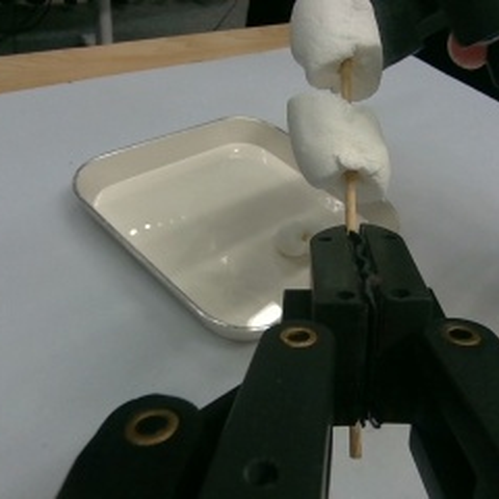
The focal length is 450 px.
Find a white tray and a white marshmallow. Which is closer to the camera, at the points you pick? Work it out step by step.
White tray: at (194, 192), depth: about 28.4 cm
White marshmallow: at (335, 36), depth: about 14.0 cm
Comparison: 14.0 < 28.4
Closer: white marshmallow
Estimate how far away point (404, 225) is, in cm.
31.2
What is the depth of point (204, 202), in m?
0.279
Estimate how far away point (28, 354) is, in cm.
18.8
